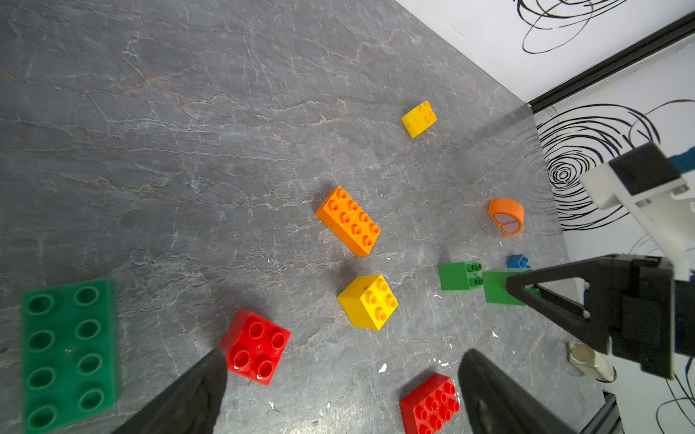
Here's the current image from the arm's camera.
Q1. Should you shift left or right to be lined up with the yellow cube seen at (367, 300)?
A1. Right.

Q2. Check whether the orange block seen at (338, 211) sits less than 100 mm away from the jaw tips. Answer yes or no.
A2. No.

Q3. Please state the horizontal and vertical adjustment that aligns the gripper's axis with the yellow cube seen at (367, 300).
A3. 0.8 in to the right; 2.3 in down.

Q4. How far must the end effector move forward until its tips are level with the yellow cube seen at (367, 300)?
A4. Roughly 3.5 in.

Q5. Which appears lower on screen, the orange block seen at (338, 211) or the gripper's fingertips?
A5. The gripper's fingertips.

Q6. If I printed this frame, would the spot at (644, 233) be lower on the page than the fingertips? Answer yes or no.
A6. No.

